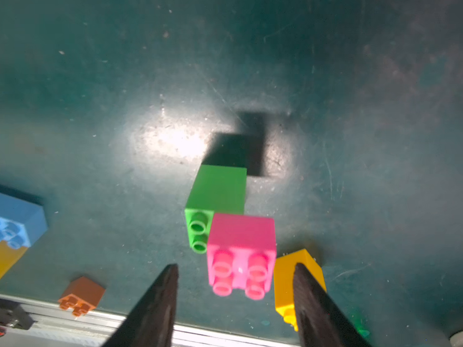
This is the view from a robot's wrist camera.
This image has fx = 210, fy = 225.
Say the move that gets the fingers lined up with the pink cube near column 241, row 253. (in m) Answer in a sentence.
To face the pink cube near column 241, row 253 head-on, the hand should translate 0.005 m to the right and 0.009 m up.

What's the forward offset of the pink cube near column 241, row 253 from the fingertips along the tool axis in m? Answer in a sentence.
The approach depth from the fingertips to the pink cube near column 241, row 253 is about 0.005 m.

